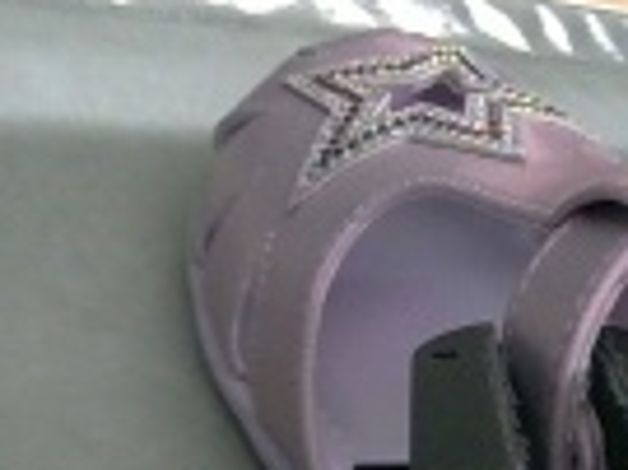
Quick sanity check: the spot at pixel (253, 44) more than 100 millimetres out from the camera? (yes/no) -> yes
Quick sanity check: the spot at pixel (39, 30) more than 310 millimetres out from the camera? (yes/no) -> no
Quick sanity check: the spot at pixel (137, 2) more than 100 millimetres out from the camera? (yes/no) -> yes
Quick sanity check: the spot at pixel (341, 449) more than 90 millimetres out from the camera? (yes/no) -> yes
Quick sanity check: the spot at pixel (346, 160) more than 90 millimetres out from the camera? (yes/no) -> yes
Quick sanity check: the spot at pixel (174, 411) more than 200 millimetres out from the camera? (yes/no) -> no
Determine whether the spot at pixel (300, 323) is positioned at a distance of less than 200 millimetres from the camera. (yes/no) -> yes
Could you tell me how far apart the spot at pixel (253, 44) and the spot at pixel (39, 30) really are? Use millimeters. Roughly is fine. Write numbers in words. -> forty-nine millimetres
